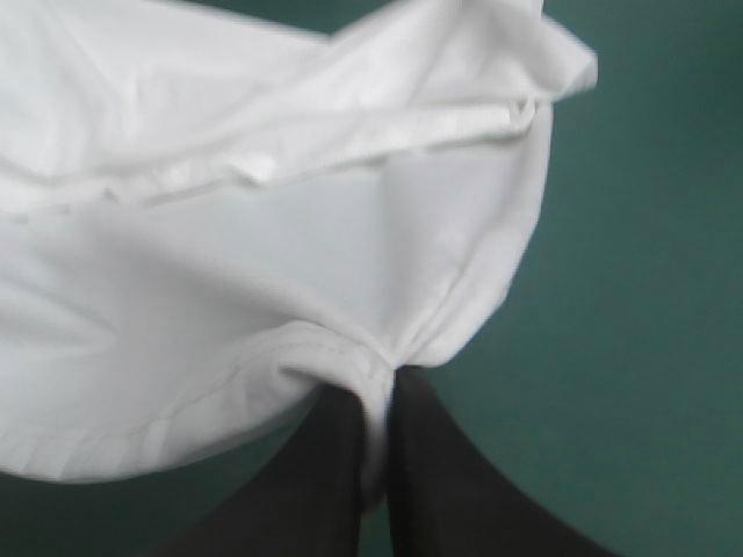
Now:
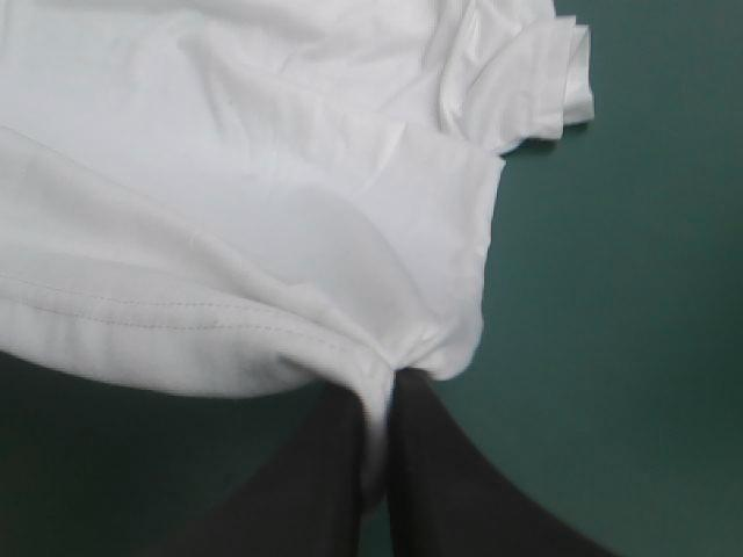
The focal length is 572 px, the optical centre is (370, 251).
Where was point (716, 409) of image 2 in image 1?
out of view
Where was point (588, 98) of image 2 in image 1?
out of view
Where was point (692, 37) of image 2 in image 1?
out of view
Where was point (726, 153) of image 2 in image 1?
out of view
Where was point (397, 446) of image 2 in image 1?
on the gripper
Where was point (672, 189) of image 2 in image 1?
out of view
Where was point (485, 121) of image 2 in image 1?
out of view
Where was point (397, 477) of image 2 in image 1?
on the gripper
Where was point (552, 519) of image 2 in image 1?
on the gripper
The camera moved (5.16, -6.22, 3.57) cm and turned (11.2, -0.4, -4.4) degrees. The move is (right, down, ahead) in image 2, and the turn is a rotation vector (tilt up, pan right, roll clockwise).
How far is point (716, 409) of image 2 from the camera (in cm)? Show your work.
In image 1: out of view, so can't triangulate
Depth by eye: about 32.9 cm
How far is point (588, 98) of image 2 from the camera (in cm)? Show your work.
In image 1: out of view, so can't triangulate
Depth by eye: about 39.8 cm
